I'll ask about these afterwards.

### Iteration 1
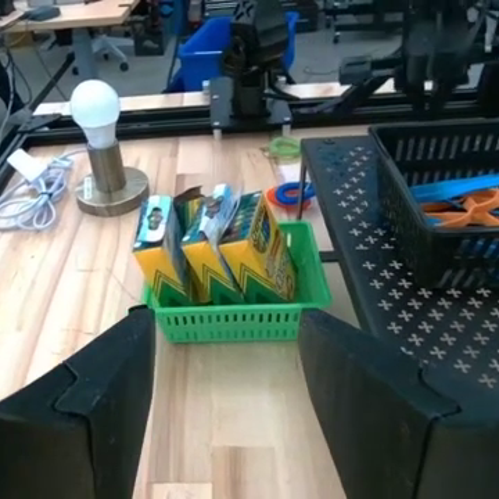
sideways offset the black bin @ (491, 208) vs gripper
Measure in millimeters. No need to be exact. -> right by 174 mm

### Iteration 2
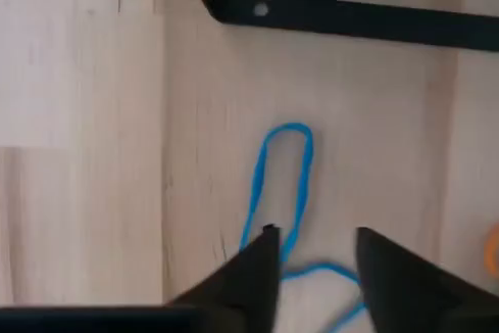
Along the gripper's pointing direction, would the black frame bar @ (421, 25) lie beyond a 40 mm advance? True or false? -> true
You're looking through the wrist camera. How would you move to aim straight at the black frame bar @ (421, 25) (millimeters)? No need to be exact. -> right by 51 mm and up by 74 mm

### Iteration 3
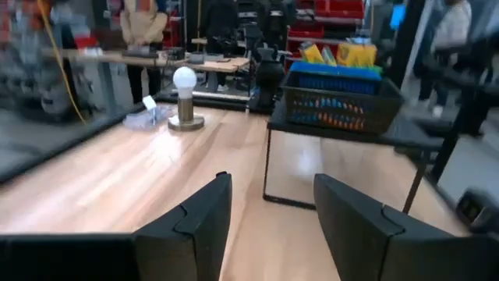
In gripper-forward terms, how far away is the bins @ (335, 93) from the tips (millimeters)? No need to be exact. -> 233 mm
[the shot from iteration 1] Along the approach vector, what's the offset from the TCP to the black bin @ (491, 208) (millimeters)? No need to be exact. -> 170 mm
